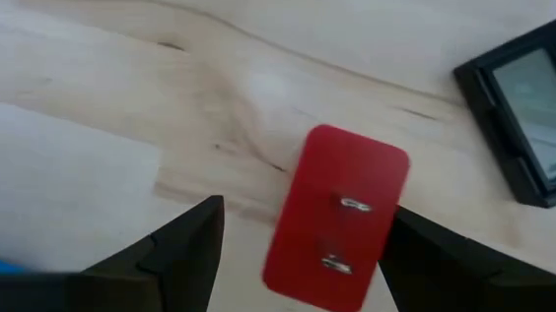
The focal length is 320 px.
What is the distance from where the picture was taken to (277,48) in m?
0.14

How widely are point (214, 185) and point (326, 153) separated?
7.2 centimetres

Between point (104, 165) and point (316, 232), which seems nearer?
point (316, 232)

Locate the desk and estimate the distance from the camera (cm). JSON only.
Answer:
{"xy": [149, 65], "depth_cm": 14.2}

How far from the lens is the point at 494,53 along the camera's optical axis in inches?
4.89

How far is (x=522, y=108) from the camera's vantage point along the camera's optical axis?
0.406 feet

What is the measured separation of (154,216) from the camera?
0.462 feet

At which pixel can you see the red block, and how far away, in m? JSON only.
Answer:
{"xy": [335, 218], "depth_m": 0.083}

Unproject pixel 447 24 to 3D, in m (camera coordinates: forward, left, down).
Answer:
(0.139, -0.073, -0.057)

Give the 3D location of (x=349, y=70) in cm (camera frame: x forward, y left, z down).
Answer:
(14.0, -3.1, -3.7)

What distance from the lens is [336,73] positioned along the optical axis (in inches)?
5.50

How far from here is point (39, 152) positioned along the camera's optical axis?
5.61 inches

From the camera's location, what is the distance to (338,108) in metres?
0.14

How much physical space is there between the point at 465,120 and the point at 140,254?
136mm

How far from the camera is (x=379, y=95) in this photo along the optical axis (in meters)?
0.14

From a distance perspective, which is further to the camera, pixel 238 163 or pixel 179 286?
pixel 238 163

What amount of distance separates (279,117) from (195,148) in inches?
1.56

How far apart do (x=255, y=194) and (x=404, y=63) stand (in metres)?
0.09

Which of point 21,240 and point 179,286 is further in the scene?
point 21,240
